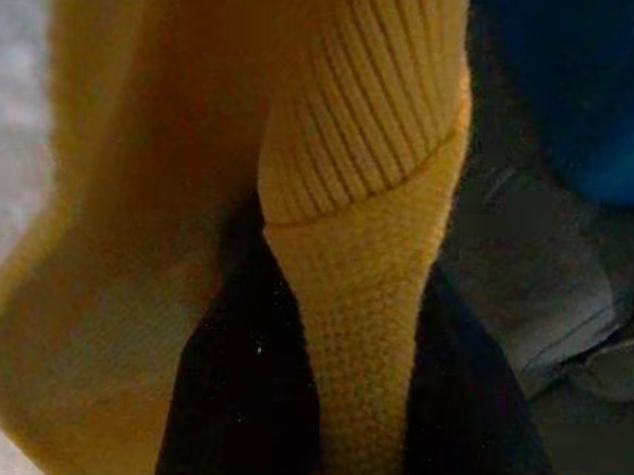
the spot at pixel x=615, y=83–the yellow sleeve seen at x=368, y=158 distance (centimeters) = 46.2
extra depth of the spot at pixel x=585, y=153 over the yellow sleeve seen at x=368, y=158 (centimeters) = 42.9
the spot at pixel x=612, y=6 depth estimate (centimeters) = 45.0
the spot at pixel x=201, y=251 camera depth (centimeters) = 9.2
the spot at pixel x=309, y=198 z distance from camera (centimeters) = 5.7
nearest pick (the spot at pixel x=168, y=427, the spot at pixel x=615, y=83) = spot at pixel x=168, y=427
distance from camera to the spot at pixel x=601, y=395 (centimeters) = 51.9
